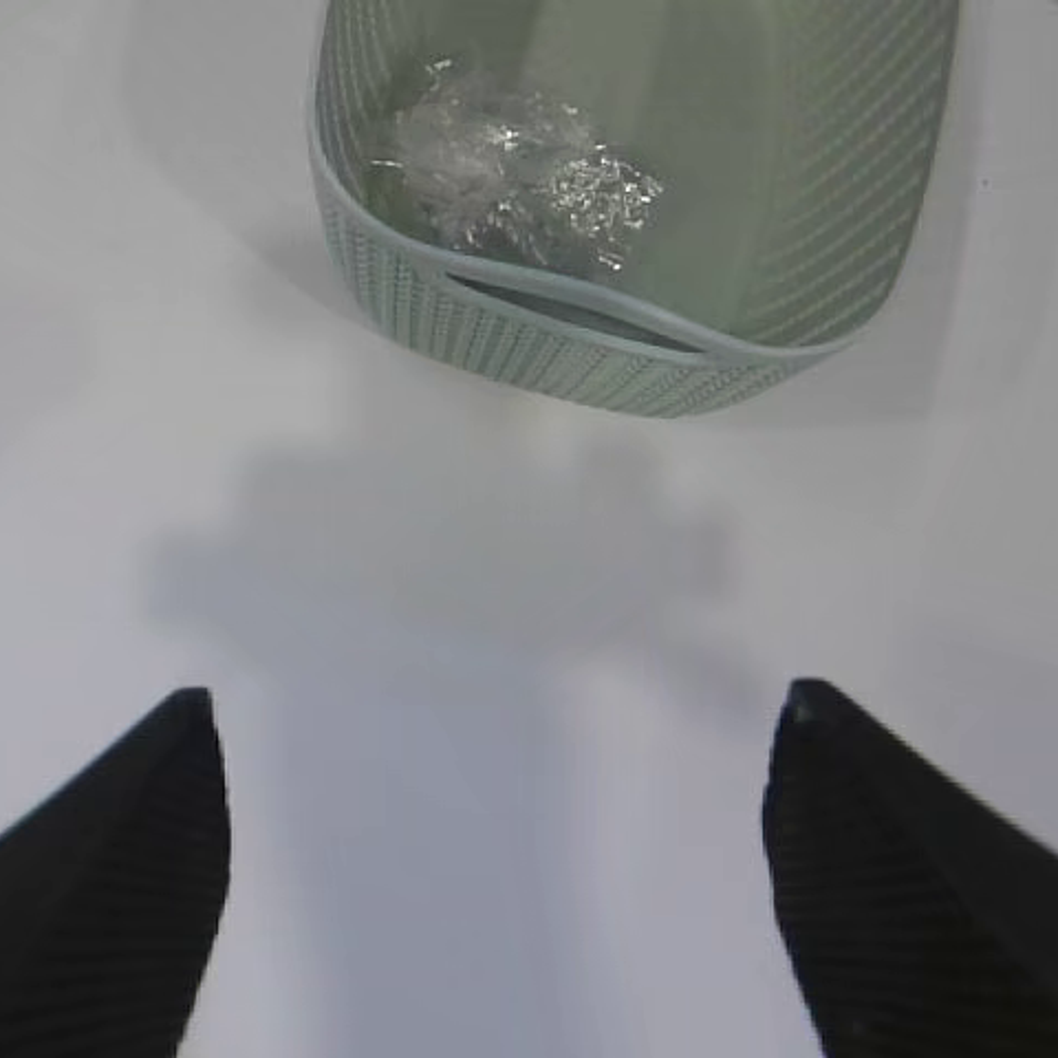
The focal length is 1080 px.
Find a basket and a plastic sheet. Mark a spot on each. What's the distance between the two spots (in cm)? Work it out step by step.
Basket: pixel (523, 355), depth: about 28.7 cm
Plastic sheet: pixel (501, 179), depth: about 32.1 cm
Offset across the image: about 5.7 cm
Depth offset = 32.1 - 28.7 = 3.4 cm
Straight-line distance = sqrt(offset across the image^2 + depth offset^2) = sqrt(5.7^2 + 3.4^2) = 6.6 cm
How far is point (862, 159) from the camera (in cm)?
30.5
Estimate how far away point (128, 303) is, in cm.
32.1
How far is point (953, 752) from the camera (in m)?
0.327
